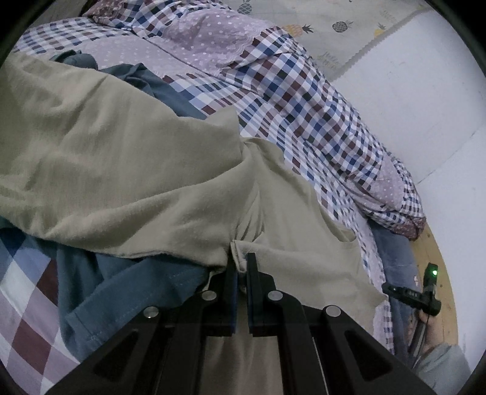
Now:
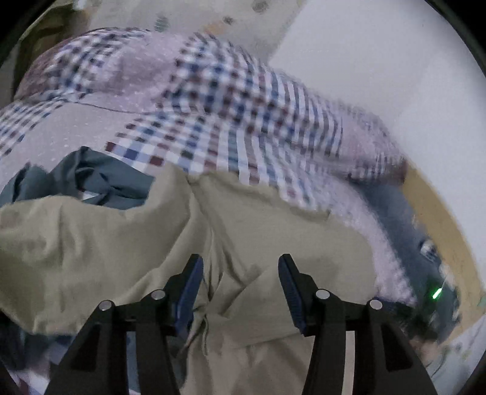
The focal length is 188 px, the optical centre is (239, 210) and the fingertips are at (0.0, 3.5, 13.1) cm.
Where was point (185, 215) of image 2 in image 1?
[239, 156]
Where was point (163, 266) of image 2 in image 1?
[202, 186]
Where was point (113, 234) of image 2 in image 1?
[154, 123]
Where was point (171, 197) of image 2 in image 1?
[233, 129]
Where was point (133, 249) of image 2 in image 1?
[169, 154]
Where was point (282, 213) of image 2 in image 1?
[316, 213]
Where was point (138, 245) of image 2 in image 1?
[177, 153]
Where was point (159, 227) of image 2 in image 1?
[210, 148]
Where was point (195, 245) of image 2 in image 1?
[242, 187]
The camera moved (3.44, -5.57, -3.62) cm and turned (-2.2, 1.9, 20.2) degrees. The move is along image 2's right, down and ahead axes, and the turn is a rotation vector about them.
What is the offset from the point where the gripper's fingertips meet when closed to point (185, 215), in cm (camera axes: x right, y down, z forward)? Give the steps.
In image 1: (239, 156)
Lens distortion: small
Corrected for the turn = (239, 156) rotated by (2.2, -1.9, -20.2) degrees = (213, 153)
Shift in y = 153 - 215 = -62 px
Pixels from centre = 153 - 210 = -57 px
Depth = (focal length * move down - pixels from centre * move ahead) / shift = (188 * (-5.57) - (-57) * (-3.62)) / (-62) = (-1047.16 - 206.34) / (-62) = -1253.5 / (-62) = 20.2 cm
Right of the camera: about -6.0 cm
Down from the camera: about 0.5 cm
From the fingertips = (right, down, depth) - fingertips = (-6.0, 0.5, 20.2) - (0.0, 3.5, 13.1) = (-6.0, -3.0, 7.1) cm
Would the fingertips close on that exact spot? no
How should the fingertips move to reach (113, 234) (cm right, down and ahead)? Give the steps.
In image 1: (154, 123)
Lens distortion: too large to triangulate
Depth by eye: about 13.3 cm
Right of the camera: about -10.8 cm
Down from the camera: about 2.0 cm
From the fingertips = (right, down, depth) - fingertips = (-10.8, 2.0, 13.3) - (0.0, 3.5, 13.1) = (-10.8, -1.5, 0.2) cm
Would the fingertips close on that exact spot? no
